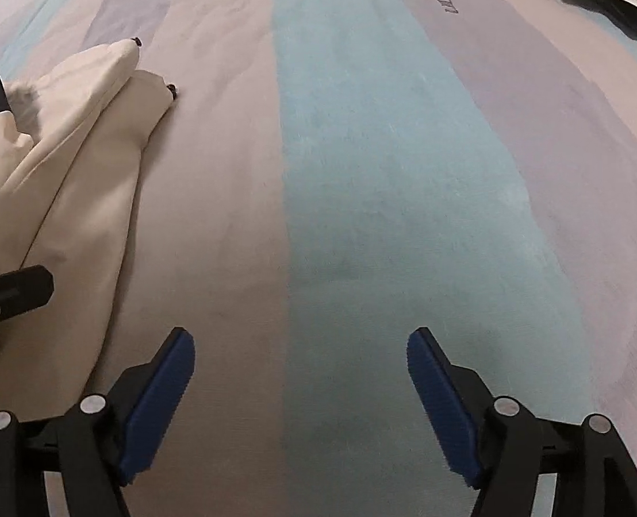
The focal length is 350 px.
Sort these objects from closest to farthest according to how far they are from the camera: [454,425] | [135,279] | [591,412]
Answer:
[454,425], [591,412], [135,279]

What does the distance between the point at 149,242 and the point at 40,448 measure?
0.15 metres

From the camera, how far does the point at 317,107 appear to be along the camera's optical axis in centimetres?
23.5

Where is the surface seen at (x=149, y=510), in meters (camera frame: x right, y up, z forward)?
(-0.084, -0.129, 0.132)

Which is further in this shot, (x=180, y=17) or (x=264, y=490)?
(x=180, y=17)

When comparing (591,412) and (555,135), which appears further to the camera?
(555,135)

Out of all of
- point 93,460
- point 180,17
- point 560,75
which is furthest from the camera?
point 180,17

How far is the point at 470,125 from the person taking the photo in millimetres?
218

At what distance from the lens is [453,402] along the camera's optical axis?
81 millimetres

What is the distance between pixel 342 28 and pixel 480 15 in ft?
0.58

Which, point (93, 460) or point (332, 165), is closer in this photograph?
point (93, 460)

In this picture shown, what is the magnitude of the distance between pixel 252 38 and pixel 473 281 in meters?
0.29

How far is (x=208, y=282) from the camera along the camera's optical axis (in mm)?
184

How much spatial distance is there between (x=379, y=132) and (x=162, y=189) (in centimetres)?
14.6

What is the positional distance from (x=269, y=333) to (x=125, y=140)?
17.0 centimetres

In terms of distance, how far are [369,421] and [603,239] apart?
0.18 metres

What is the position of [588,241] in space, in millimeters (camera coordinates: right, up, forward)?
(169, 9, 177)

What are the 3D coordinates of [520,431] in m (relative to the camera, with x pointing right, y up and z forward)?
(0.047, -0.041, 0.067)

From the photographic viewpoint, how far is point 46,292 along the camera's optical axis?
0.14 m

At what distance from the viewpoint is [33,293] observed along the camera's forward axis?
0.429 ft

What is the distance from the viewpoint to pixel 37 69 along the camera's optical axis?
0.37 m

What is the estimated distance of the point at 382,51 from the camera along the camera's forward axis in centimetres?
27.0

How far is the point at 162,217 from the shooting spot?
0.664 ft
